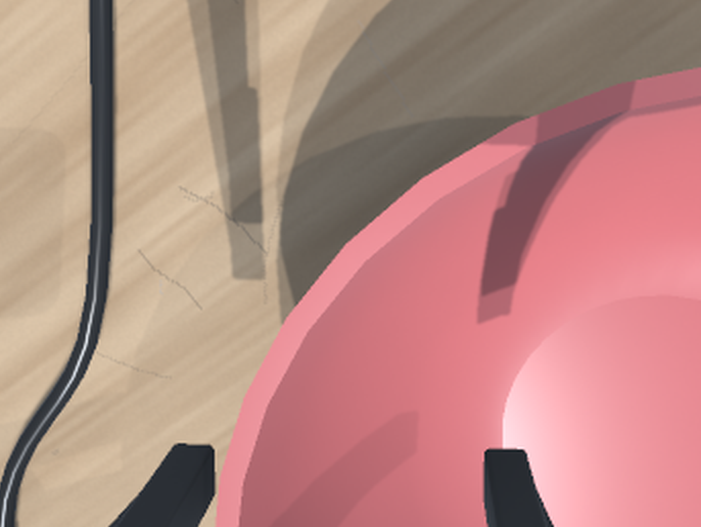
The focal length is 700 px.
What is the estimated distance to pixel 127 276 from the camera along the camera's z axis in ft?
0.44

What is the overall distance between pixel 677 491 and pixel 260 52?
0.359 feet

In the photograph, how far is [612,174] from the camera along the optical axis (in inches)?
3.87

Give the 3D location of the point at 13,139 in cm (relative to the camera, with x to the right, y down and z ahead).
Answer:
(-6.0, -2.2, 13.0)

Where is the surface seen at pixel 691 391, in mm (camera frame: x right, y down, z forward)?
(61, 23, 122)

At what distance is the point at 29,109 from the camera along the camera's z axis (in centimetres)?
12.8

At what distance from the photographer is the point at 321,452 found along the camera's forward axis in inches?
4.36

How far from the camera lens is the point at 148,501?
0.09 m

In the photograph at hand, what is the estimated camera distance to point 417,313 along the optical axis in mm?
112

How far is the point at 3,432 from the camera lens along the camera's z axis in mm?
148

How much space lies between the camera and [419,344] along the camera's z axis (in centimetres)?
11.7

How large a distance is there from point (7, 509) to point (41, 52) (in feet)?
0.29

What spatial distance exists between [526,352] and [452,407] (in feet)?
0.06
